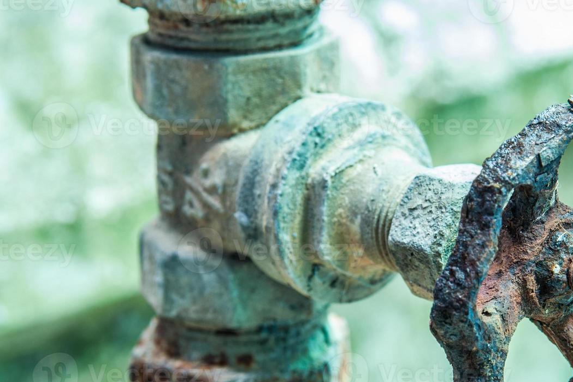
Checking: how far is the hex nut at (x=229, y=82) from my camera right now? 32.9 centimetres.
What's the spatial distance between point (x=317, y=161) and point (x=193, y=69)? 3.4 centimetres.
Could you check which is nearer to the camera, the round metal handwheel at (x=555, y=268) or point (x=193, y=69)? The round metal handwheel at (x=555, y=268).
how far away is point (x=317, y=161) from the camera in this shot 32.0 centimetres.
